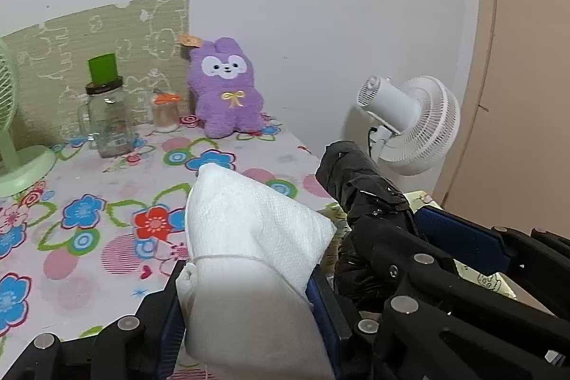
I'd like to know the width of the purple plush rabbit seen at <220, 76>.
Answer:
121 mm.
